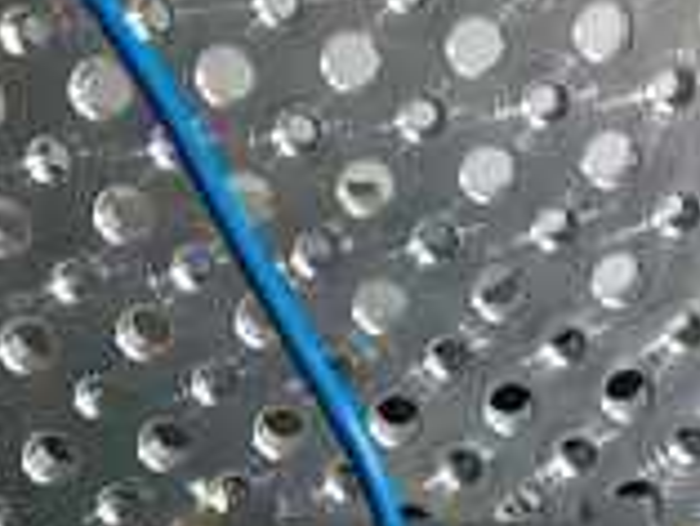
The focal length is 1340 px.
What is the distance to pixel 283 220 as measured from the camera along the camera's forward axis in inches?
8.76

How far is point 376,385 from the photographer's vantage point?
0.228 meters

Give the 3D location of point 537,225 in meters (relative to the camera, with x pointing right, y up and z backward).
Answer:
(0.031, 0.006, -0.223)

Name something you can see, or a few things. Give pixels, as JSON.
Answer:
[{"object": "blue cable", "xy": [202, 171]}]

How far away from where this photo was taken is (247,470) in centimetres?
23.2

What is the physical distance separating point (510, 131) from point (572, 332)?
0.037m

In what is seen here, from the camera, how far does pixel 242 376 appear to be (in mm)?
228

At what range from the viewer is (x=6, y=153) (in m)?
0.222

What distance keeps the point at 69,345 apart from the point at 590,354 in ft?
0.289

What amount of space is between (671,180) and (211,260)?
7.6 cm

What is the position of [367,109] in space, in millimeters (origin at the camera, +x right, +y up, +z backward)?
(3, 24, -219)

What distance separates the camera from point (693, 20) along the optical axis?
214 millimetres

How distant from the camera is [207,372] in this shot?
230mm

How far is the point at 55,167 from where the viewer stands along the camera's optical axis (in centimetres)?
22.5
